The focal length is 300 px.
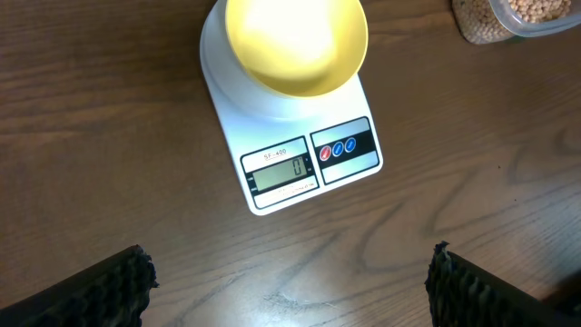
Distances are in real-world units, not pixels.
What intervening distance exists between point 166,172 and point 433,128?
305 mm

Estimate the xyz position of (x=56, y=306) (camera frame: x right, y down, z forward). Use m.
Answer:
(-0.049, 0.029, 0.060)

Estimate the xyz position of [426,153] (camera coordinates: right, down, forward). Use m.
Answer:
(0.159, -0.012, 0.350)

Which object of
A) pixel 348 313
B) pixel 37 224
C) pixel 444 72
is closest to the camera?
pixel 37 224

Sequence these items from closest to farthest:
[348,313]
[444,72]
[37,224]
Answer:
[37,224], [348,313], [444,72]

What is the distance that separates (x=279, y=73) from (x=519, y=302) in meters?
0.246

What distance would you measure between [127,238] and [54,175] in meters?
0.085

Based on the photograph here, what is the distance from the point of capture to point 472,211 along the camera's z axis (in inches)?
14.16

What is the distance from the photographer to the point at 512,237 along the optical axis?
371 mm

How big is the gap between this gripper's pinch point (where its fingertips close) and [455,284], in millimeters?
49

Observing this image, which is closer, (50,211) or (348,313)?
(50,211)

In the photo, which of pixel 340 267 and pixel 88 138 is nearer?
pixel 88 138

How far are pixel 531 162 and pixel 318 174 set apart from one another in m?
0.303

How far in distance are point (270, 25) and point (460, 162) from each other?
0.900 ft

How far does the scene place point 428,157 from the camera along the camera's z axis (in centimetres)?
35.1

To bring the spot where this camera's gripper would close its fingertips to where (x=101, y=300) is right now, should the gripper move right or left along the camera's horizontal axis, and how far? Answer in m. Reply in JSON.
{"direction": "left", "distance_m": 0.048}

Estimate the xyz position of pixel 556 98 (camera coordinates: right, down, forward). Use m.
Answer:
(0.365, -0.090, 0.405)

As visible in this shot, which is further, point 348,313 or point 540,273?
point 540,273

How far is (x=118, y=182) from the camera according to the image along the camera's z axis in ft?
0.896

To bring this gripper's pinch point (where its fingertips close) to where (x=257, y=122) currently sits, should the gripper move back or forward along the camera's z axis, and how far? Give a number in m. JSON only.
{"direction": "forward", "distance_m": 0.187}

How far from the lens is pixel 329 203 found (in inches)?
12.54

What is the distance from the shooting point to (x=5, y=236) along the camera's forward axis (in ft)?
0.820

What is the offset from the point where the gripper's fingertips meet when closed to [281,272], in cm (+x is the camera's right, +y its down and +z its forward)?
(-1.0, 7.8, 20.7)

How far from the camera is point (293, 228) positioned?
1.009 feet

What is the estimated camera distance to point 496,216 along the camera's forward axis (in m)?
0.367

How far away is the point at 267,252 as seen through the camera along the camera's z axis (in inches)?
11.80

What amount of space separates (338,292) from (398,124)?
200mm
